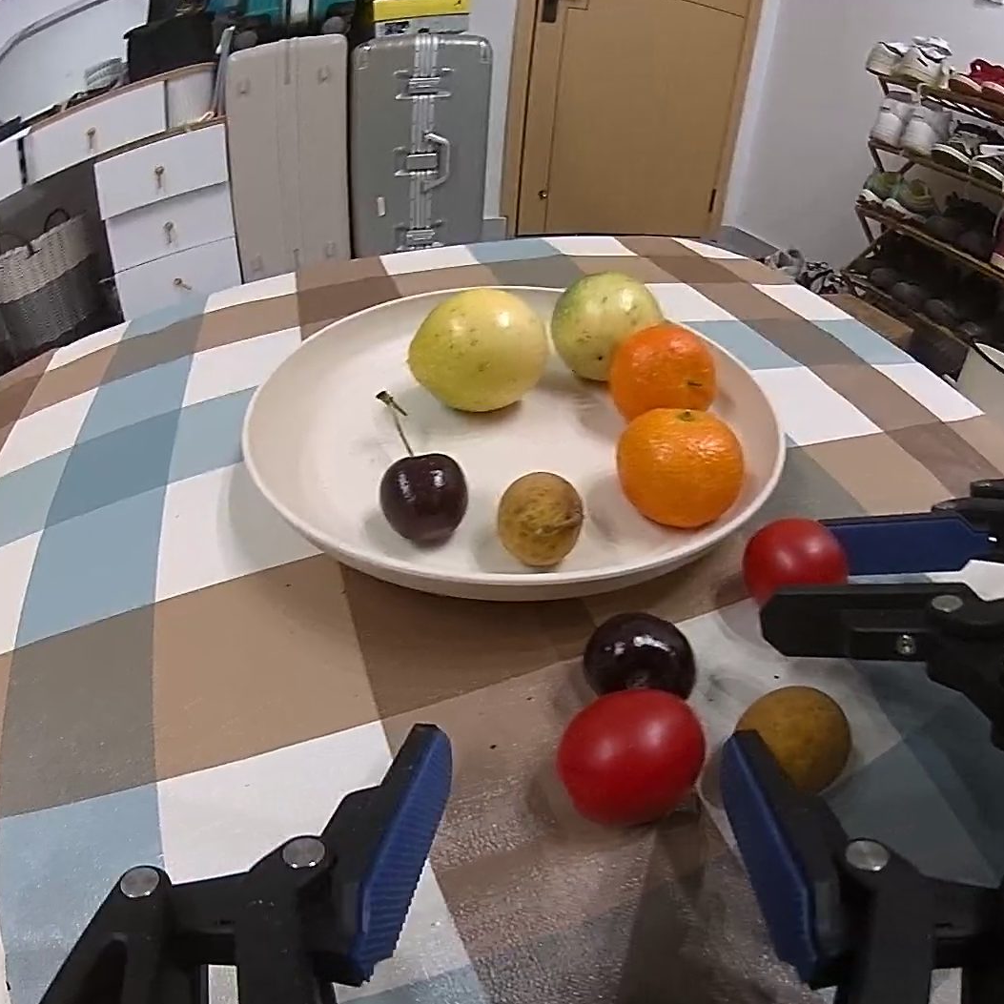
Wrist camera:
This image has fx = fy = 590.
Q: If the dark cherry near (638, 648) tows the green round fruit near (480, 352) behind it, which way is the pair heading in the image, right or left?
A: Right
Q: When the white plate near (320, 442) is dragged toward the photo's centre, which side of it leads, right or left?
A: Right
Q: If a camera's view just spans the green round fruit near (480, 352), would the small brown fruit near (542, 506) at that same distance fit inside it too?
A: Yes
Q: Would recording the width of the green round fruit near (480, 352) in place of the width of the small brown fruit near (542, 506) overestimate or underestimate the true width of the small brown fruit near (542, 506)?
A: Overestimate
Q: If the wrist camera were aimed at the dark cherry near (638, 648), which way should it pan to aim at the green round fruit near (480, 352), left or right?
A: Left
